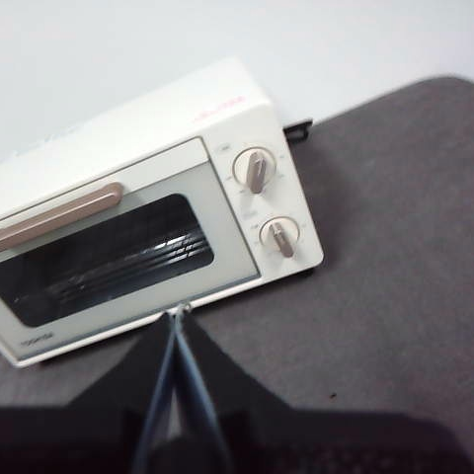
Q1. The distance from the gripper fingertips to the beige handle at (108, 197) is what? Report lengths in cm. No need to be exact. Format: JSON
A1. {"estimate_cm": 25}

